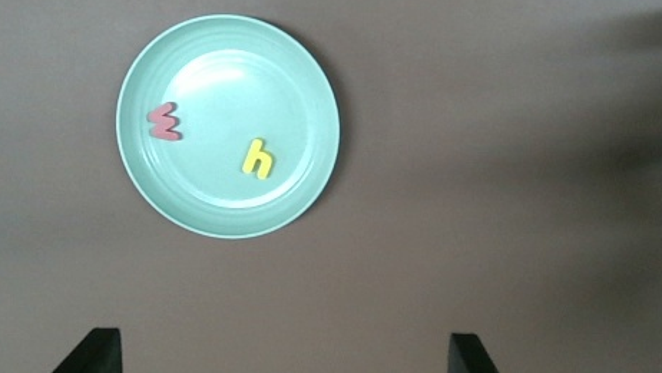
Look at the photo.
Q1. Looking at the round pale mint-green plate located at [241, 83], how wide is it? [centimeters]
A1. 20.0 cm

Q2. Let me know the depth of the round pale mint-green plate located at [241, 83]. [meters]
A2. 0.503 m

